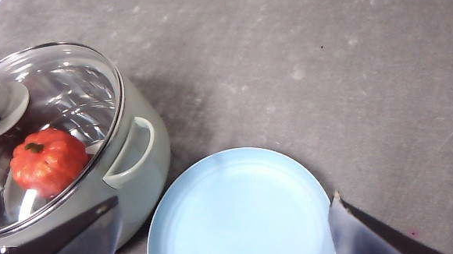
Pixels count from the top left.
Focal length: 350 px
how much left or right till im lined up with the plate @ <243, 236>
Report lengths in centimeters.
The side offset from the fingertips to the plate @ <243, 236> works out to 2.0 cm right.
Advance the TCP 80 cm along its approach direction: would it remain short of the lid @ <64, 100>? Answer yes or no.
No.
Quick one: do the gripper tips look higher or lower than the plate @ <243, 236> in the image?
In the image, the gripper tips appear higher than the plate @ <243, 236>.
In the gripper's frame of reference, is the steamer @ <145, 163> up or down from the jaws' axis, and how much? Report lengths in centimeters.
The gripper's vertical error to the steamer @ <145, 163>, expressed in its own frame, is 6.7 cm down.
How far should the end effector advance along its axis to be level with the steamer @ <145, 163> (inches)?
The remaining forward travel before the fingers are even with the steamer @ <145, 163> is 7.1 in.
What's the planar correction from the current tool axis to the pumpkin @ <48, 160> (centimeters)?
To center the pumpkin @ <48, 160> on the tool axis, the gripper moves 18.8 cm left and 8.7 cm down.
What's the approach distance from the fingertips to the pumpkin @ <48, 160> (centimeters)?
Projected onto the approach axis, the distance from the fingertips to the pumpkin @ <48, 160> comes to 22.8 cm.
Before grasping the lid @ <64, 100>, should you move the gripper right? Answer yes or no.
No.
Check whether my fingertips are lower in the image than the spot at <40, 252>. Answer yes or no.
No.
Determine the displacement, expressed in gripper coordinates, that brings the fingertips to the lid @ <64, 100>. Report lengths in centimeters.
In the gripper frame, the offset from the fingertips to the lid @ <64, 100> is 20.7 cm left, 4.8 cm down and 32.7 cm forward.
